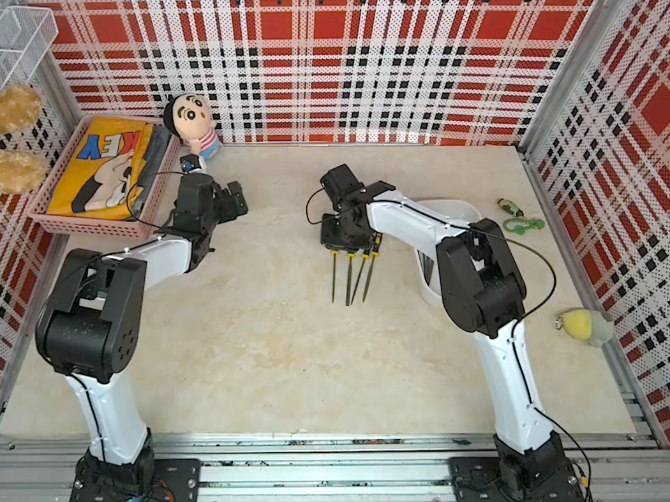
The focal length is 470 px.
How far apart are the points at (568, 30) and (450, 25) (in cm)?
25.7
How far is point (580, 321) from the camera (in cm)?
87.7
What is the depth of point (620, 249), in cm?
94.8
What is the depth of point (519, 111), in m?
1.200
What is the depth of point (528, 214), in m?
1.097
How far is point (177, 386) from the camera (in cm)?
85.4
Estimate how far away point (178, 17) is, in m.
0.999
